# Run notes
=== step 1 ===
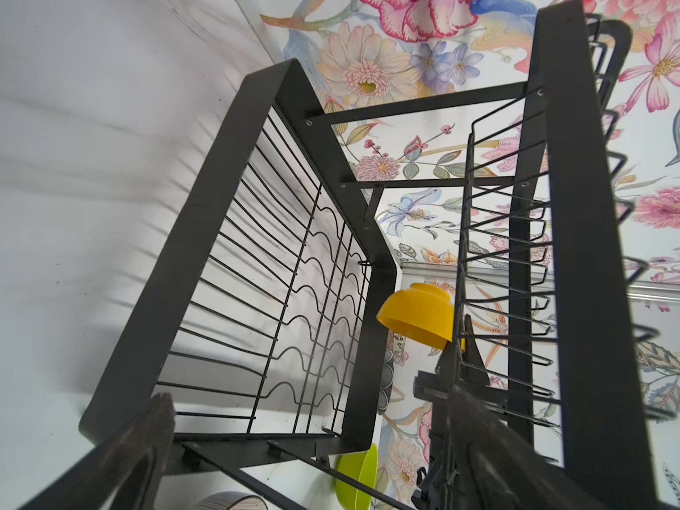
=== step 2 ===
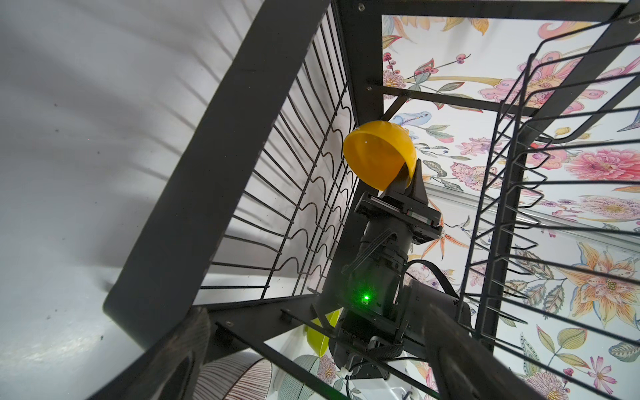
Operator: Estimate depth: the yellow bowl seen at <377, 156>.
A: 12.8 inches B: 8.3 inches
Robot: A
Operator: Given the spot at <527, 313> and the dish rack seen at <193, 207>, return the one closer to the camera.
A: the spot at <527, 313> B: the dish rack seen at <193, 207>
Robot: B
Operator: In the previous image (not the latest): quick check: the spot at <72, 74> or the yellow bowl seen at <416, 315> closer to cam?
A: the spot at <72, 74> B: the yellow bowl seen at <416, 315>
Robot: A
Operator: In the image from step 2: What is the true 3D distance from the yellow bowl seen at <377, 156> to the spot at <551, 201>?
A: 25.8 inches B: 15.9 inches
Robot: A
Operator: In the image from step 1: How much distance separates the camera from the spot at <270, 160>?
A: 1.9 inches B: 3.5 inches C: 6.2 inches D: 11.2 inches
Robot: D
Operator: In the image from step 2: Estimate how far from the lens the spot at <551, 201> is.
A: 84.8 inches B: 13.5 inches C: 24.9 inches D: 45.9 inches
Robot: C
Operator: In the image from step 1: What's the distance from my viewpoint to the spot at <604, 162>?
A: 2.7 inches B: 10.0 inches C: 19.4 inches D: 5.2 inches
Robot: D
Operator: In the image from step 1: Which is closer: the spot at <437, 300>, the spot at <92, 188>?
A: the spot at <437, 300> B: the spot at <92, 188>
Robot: B
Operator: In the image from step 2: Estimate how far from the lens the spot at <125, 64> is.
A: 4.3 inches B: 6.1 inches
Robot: A
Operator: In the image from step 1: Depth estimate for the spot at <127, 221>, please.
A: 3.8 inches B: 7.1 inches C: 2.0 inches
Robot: B
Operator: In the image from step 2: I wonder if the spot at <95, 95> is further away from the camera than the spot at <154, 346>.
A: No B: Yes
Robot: B
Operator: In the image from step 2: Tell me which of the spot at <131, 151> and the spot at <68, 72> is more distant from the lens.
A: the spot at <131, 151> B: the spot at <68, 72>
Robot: A
